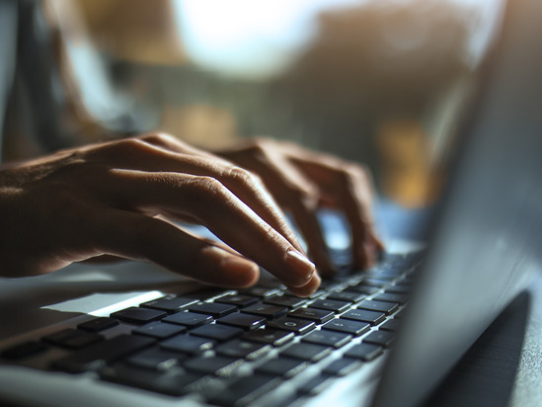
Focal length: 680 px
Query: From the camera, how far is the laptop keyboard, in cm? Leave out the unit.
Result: 23.4
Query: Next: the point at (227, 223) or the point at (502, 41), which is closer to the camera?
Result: point at (502, 41)
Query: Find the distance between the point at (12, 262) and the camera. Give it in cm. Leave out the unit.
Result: 30.2
